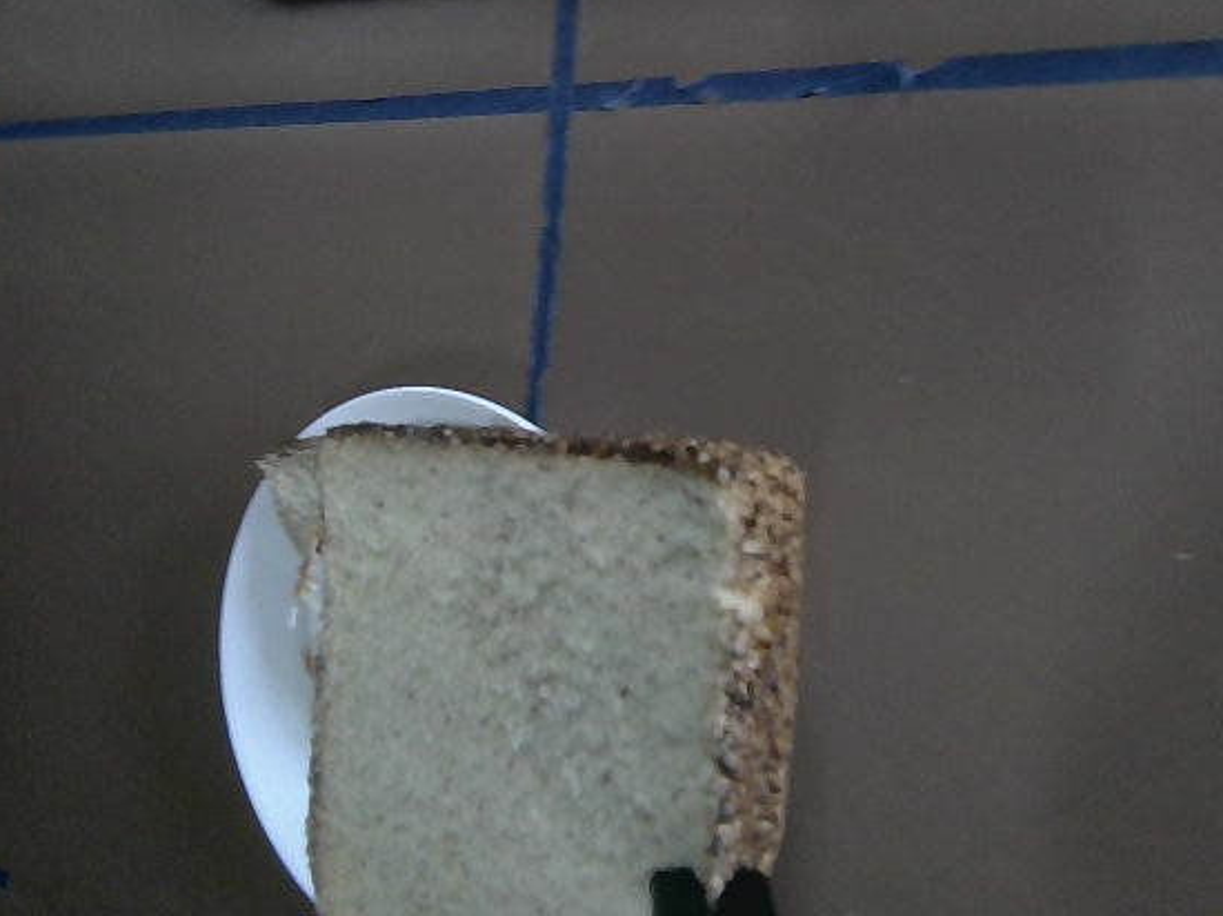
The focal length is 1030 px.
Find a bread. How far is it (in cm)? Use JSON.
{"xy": [557, 710], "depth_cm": 14.6}
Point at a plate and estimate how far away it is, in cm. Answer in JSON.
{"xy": [265, 676], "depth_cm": 41.6}
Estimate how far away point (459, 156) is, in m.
0.406
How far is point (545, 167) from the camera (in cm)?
38.5
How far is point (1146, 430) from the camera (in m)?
0.279
